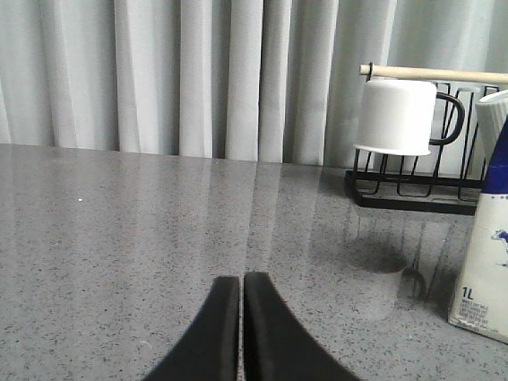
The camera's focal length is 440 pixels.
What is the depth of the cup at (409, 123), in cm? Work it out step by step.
True size: about 8.9 cm
Endpoints: (407, 155), (414, 80)
Apparent size = sqrt((414 - 407)^2 + (155 - 80)^2) = 75 px
Distance = focal length * true size / apparent size = 440 * 8.9 / 75 = 52.2 cm
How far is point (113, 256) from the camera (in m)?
0.410
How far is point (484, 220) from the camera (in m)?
0.312
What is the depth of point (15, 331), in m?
0.304
